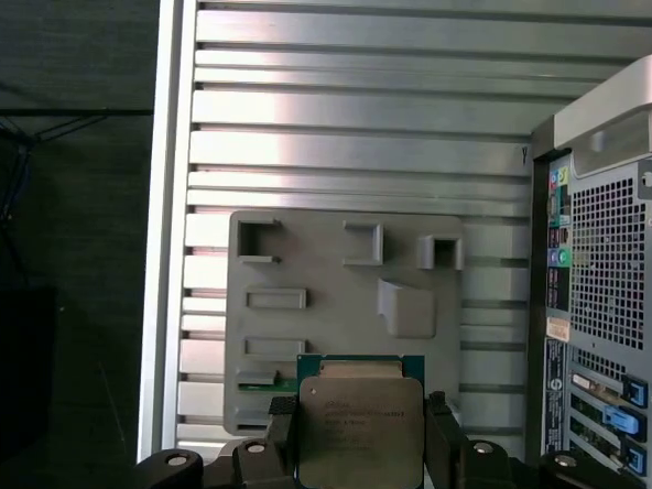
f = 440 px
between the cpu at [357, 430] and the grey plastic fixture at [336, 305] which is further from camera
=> grey plastic fixture
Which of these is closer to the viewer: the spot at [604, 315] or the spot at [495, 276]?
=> spot at [604, 315]
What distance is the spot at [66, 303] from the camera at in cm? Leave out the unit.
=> 127.9
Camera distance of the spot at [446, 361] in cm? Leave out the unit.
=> 40.4
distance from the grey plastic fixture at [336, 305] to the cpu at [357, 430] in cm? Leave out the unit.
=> 25.7
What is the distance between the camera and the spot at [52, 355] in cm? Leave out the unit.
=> 126.1
